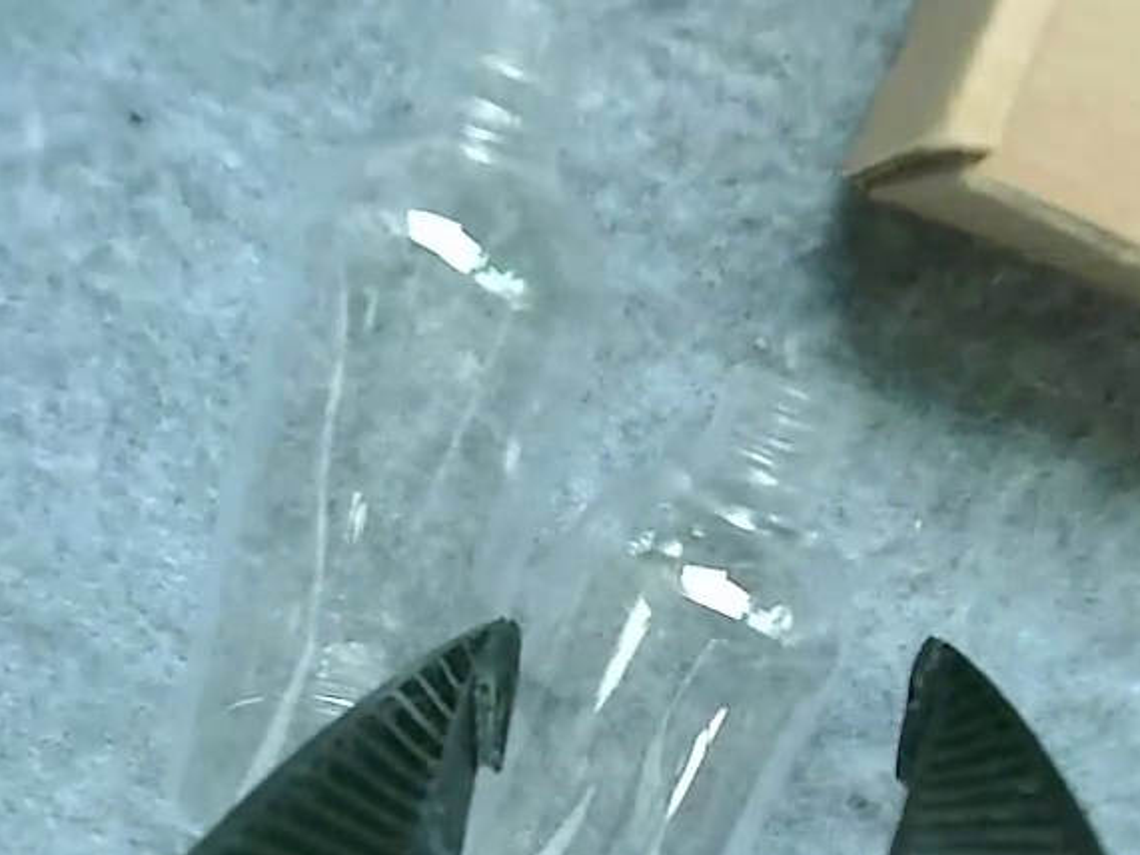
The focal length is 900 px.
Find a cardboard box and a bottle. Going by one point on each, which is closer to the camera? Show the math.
Cardboard box: at (1039, 124), depth ≈ 8.5 cm
Bottle: at (436, 334), depth ≈ 13.6 cm
Compare the depths: 8.5 < 13.6
Answer: cardboard box
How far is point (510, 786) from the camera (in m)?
0.16
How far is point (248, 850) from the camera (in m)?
0.08
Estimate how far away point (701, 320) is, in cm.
13.3
